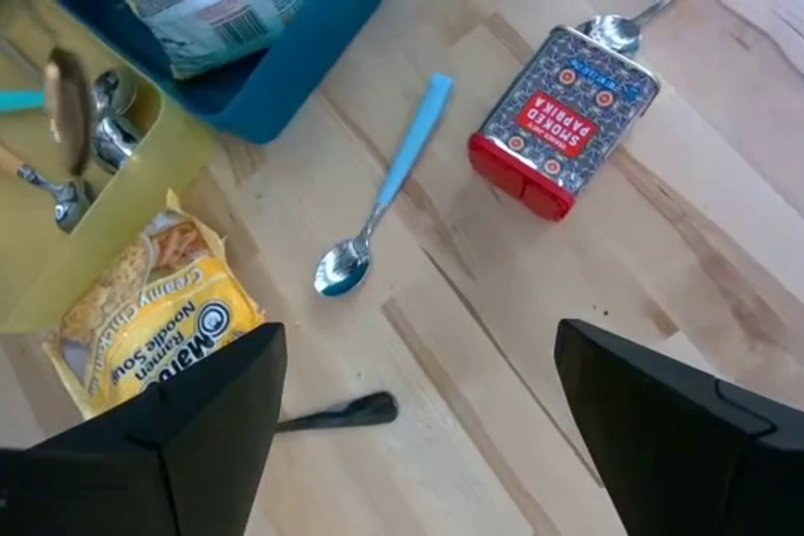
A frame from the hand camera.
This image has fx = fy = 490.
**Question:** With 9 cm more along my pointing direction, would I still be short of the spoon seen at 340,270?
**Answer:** Yes

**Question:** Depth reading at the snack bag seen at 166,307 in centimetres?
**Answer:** 29.2 cm

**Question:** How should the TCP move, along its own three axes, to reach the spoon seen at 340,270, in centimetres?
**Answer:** Left: 3.9 cm, then down: 5.2 cm, then forward: 18.1 cm

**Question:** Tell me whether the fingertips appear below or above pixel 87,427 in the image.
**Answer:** Above

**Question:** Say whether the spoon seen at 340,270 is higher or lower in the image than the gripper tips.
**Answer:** Higher

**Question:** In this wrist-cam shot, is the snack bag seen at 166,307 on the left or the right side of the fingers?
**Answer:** Left

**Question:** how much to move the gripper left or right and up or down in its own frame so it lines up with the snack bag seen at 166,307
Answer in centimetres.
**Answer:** Left: 14.4 cm, then down: 7.1 cm

